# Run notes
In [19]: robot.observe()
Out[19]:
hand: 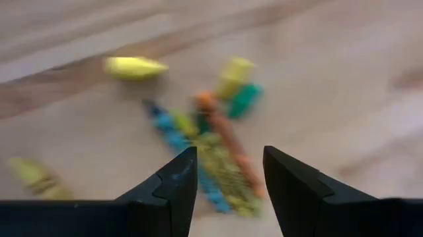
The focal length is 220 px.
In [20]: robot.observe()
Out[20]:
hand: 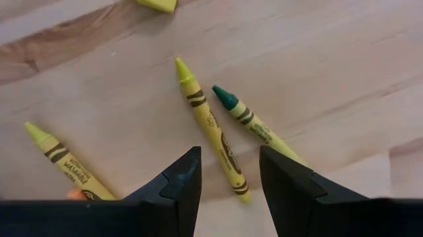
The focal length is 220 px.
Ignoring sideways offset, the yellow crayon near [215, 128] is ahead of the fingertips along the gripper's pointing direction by 0.9 centimetres.
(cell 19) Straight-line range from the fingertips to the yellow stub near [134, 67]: 6.8 centimetres.
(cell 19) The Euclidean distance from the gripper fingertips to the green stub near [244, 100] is 3.9 centimetres.
